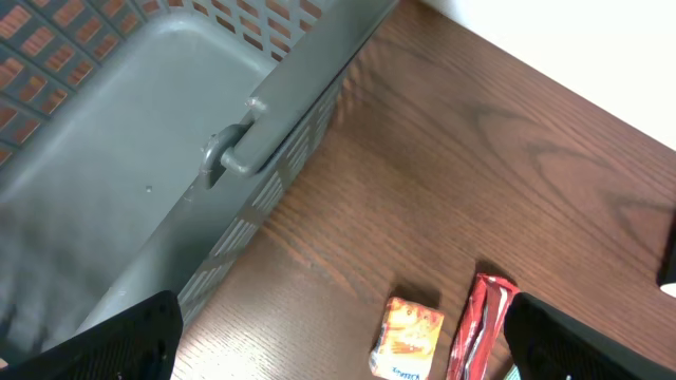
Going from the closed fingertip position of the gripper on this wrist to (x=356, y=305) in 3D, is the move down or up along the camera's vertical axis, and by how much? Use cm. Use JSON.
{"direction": "down", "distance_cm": 8.6}

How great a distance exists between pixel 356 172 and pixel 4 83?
31.2 centimetres

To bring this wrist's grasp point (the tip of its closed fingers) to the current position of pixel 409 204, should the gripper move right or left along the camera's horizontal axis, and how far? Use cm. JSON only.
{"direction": "right", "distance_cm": 7.7}

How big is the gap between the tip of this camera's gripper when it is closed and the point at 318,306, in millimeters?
275

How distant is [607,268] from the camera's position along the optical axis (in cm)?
38.0

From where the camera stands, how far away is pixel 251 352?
0.344m

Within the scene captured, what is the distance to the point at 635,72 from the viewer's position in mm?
360

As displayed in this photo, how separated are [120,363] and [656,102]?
51.6 cm

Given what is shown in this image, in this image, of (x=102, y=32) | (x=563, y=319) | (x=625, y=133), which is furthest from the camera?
(x=625, y=133)

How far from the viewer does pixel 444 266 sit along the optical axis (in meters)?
0.371

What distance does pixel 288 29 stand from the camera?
296 millimetres

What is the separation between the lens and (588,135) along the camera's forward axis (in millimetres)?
411

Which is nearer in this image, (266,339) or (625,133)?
(266,339)

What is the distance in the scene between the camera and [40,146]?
0.310 meters

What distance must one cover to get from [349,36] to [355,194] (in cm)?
22.9

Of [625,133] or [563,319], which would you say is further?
[625,133]

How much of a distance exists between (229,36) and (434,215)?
29.0 centimetres

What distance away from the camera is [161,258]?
13.8cm

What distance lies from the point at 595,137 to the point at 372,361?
0.368m

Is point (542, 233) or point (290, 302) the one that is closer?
point (290, 302)

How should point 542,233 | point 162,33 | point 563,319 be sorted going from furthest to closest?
1. point 542,233
2. point 162,33
3. point 563,319

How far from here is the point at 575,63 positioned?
390mm

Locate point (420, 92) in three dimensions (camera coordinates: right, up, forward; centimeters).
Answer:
(9.5, 11.7, 41.0)

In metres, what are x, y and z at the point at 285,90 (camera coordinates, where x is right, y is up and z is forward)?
(-0.025, 0.045, 0.153)

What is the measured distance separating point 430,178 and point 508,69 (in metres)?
0.177

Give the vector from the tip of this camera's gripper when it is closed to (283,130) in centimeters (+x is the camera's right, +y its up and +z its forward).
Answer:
(-2.4, 6.0, 5.3)

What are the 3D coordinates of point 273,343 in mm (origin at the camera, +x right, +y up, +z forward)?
(-69, -155, 346)
